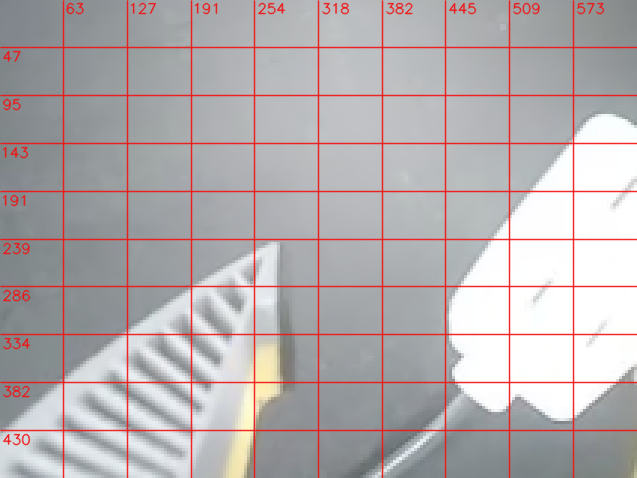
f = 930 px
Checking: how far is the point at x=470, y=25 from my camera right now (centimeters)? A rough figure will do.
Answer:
17 centimetres
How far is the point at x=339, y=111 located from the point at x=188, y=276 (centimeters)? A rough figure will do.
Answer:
4 centimetres
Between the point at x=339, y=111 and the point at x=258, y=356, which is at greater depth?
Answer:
the point at x=339, y=111
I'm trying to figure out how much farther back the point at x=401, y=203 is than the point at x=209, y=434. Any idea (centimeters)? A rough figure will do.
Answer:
8 centimetres
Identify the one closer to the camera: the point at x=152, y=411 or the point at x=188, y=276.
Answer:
the point at x=152, y=411
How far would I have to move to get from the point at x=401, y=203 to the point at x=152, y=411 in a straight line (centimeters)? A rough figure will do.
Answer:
9 centimetres
